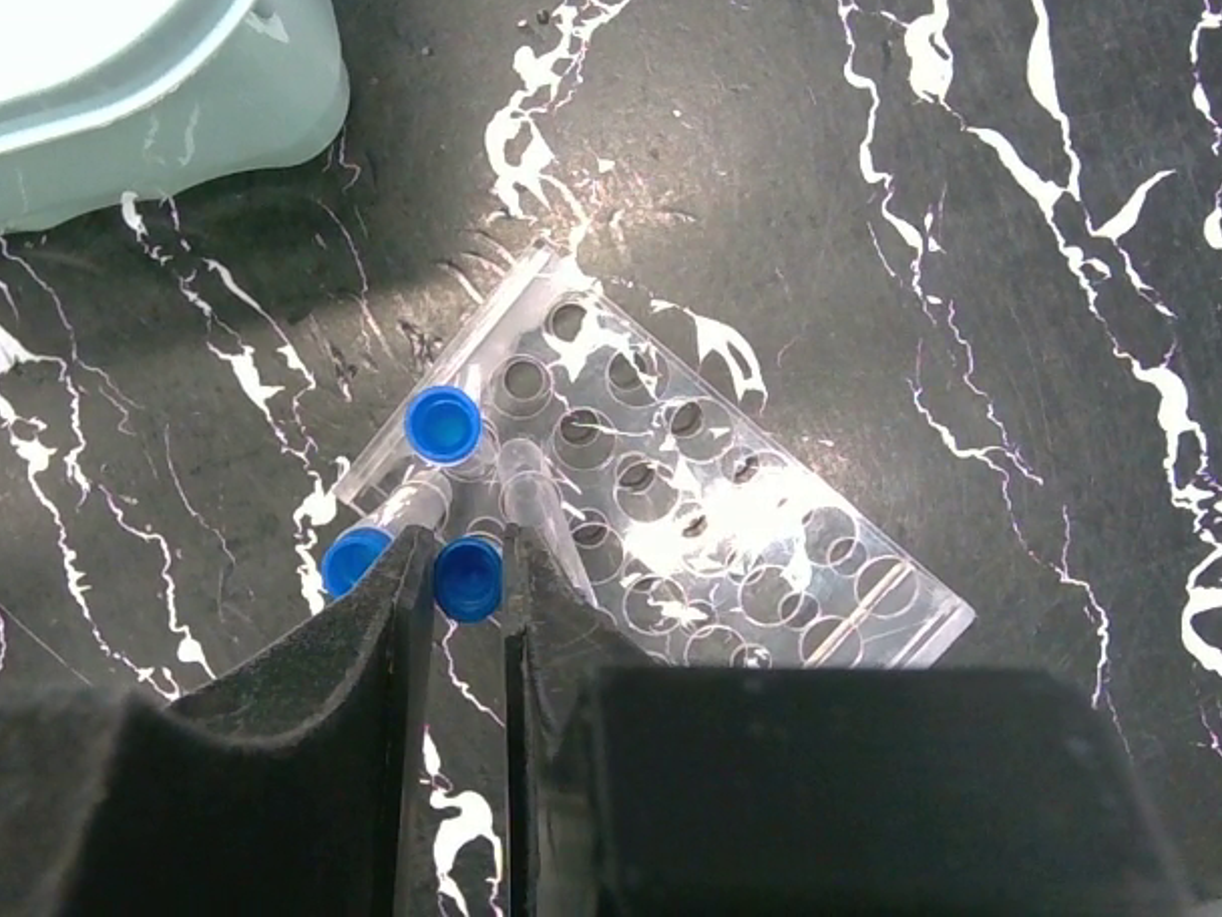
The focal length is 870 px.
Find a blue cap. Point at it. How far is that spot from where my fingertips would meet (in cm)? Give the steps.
Where the fingertips would meet: at (465, 546), depth ≈ 14.9 cm
Blue cap: at (465, 566), depth ≈ 14.4 cm
Ahead = object depth - fingertip depth = 14.4 - 14.9 = -0.5 cm
Right of the fingertips ≈ 0.0 cm
Down from the fingertips ≈ 0.3 cm
Distance = sqrt(ahead^2 + right^2 + down^2) = sqrt((-0.5)^2 + 0.0^2 + 0.3^2) = 0.6 cm
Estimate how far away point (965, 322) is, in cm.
22.6
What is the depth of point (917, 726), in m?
0.033
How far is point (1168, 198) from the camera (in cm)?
22.0
